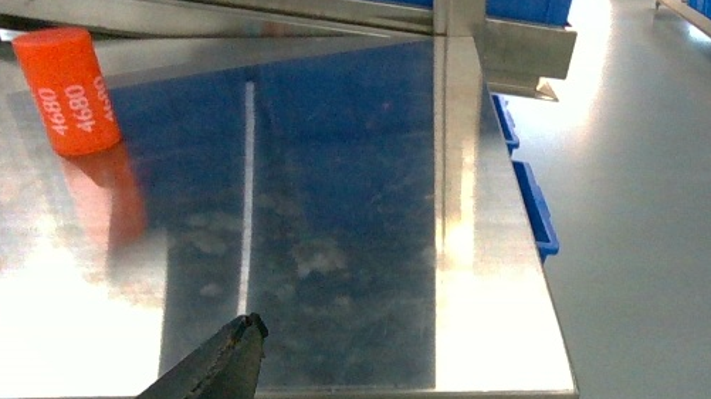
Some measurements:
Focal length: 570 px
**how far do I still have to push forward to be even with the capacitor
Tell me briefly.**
307 mm.

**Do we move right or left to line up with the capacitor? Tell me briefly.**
For the capacitor, it's left.

